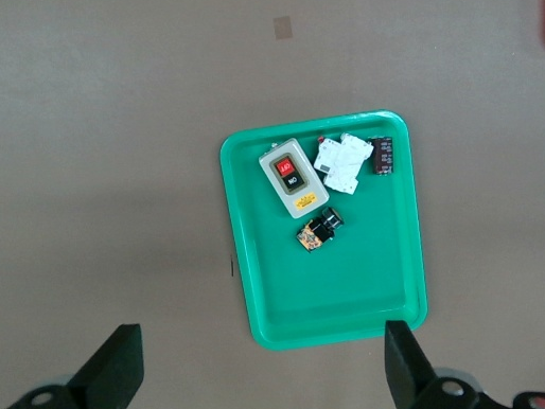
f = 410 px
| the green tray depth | 62.4 cm |
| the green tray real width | 26.1 cm |
